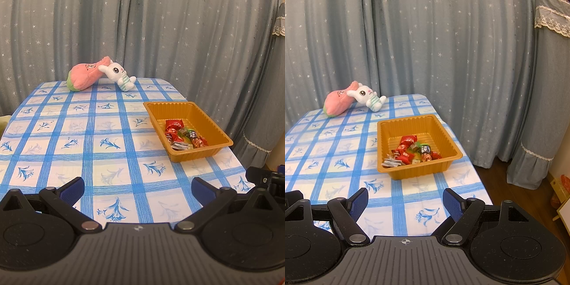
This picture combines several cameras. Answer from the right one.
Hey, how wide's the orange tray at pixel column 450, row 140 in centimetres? about 21.1 cm
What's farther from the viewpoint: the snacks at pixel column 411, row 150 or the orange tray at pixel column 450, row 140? the snacks
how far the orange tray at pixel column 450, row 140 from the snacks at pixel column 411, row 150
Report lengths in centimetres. about 13.1 cm
